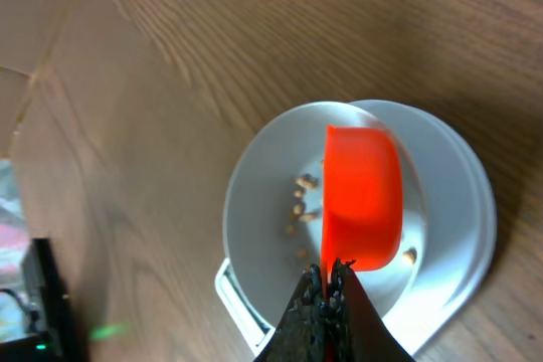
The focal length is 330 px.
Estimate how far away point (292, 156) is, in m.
0.21
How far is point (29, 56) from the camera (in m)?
0.68
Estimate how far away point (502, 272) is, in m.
0.19
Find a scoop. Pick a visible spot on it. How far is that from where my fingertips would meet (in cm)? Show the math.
Where the fingertips would meet: at (317, 299), depth ≈ 9.5 cm
Scoop: at (363, 176), depth ≈ 11.8 cm
Forward = object depth − fingertip depth = 11.8 − 9.5 = 2.3 cm
Right of the fingertips ≈ 1.6 cm
Down from the fingertips ≈ -3.6 cm
Straight-line distance = √(forward² + right² + down²) = √(2.3² + 1.6² + (-3.6)²) = 4.6 cm
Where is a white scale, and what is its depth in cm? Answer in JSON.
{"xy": [455, 182], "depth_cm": 17.1}
